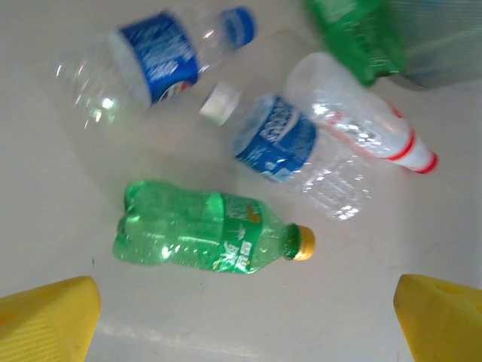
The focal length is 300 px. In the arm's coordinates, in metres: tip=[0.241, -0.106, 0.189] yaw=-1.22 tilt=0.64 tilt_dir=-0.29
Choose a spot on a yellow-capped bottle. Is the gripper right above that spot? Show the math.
Yellow-capped bottle: pixel (207, 237)
Going straight down, the gripper lands at: (175, 241)
Gap right in the image ≈ 0.021 m
Gap up in the image ≈ 0.002 m
Image right, in the arm's axes = (cos(yaw), sin(yaw)) = (cos(-1.22), sin(-1.22)) = (0.344, -0.939)
Image up, in the arm's axes = (-sin(yaw), cos(yaw)) = (0.939, 0.344)
Move = gap right × image right + gap up × image up = 0.021 × (0.344, -0.939) + 0.002 × (0.939, 0.344) = (0.009, -0.019) m
New position = tip + move = (0.241, -0.106) + (0.009, -0.019) = (0.250, -0.125) m
Length of the move = √(0.009² + (-0.019)²) = 0.021 m
Lined up (within 0.02 m)? 0.021 ≥ 0.02, so no
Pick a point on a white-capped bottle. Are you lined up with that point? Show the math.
White-capped bottle: pixel (282, 147)
Going straight down, the gripper lands at: (175, 241)
Gap right in the image ≈ 0.078 m
Gap up in the image ≈ 0.066 m
Image right, in the arm's axes = (cos(yaw), sin(yaw)) = (cos(-1.22), sin(-1.22)) = (0.344, -0.939)
Image up, in the arm's axes = (-sin(yaw), cos(yaw)) = (0.939, 0.344)
Move = gap right × image right + gap up × image up = 0.078 × (0.344, -0.939) + 0.066 × (0.939, 0.344) = (0.089, -0.051) m
New position = tip + move = (0.241, -0.106) + (0.089, -0.051) = (0.330, -0.157) m
Length of the move = √(0.089² + (-0.051)²) = 0.103 m
Lined up (within 0.02 m)? 0.103 ≥ 0.02, so no
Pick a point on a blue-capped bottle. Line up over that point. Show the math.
Blue-capped bottle: pixel (154, 61)
Going straight down, the gripper lands at: (175, 241)
Gap right in the image ≈ -0.015 m
Gap up in the image ≈ 0.119 m
Image right, in the arm's axes = (cos(yaw), sin(yaw)) = (cos(-1.22), sin(-1.22)) = (0.344, -0.939)
Image up, in the arm's axes = (-sin(yaw), cos(yaw)) = (0.939, 0.344)
Move = gap right × image right + gap up × image up = -0.015 × (0.344, -0.939) + 0.119 × (0.939, 0.344) = (0.107, 0.055) m
New position = tip + move = (0.241, -0.106) + (0.107, 0.055) = (0.348, -0.051) m
Length of the move = √(0.107² + 0.055²) = 0.120 m
Lined up before the move (within 0.02 m)? 0.120 ≥ 0.02, so no
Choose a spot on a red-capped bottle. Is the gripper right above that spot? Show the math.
Red-capped bottle: pixel (361, 128)
Going straight down, the gripper lands at: (175, 241)
Gap right in the image ≈ 0.169 m
Gap up in the image ≈ 0.090 m
Image right, in the arm's axes = (cos(yaw), sin(yaw)) = (cos(-1.22), sin(-1.22)) = (0.344, -0.939)
Image up, in the arm's axes = (-sin(yaw), cos(yaw)) = (0.939, 0.344)
Move = gap right × image right + gap up × image up = 0.169 × (0.344, -0.939) + 0.090 × (0.939, 0.344) = (0.143, -0.128) m
New position = tip + move = (0.241, -0.106) + (0.143, -0.128) = (0.384, -0.234) m
Length of the move = √(0.143² + (-0.128)²) = 0.192 m
Lined up (within 0.02 m)? 0.192 ≥ 0.02, so no
